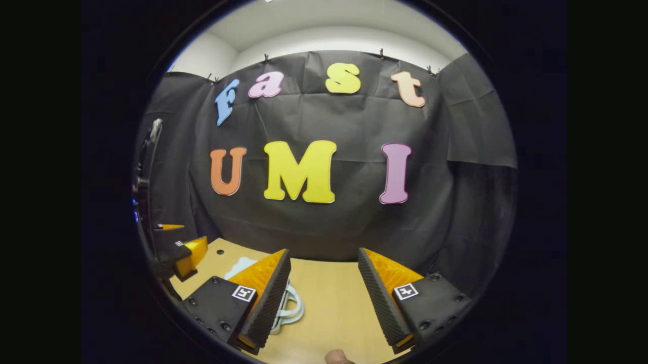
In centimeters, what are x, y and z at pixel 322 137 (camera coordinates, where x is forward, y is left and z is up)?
(74.2, 1.2, 26.5)

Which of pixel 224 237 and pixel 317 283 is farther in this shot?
pixel 224 237

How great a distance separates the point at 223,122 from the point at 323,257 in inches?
46.74

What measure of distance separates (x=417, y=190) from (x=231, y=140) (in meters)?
1.145

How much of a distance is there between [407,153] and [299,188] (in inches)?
22.32

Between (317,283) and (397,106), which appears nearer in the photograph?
(317,283)

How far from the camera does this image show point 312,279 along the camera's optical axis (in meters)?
0.612

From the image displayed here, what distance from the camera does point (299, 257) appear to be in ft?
2.632

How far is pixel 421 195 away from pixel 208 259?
1202 mm

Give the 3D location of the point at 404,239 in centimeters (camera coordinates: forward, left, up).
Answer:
(75.4, -43.6, -34.2)

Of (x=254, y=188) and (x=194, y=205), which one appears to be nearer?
(x=254, y=188)

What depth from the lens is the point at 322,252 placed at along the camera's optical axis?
78.4cm

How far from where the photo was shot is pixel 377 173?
0.712 meters

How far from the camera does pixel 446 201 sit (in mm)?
741

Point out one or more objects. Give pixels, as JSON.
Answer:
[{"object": "case", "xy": [240, 265]}, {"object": "person", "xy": [336, 358]}]

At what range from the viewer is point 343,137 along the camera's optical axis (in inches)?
28.88

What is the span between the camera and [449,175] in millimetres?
742

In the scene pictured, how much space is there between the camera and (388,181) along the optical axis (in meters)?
0.708
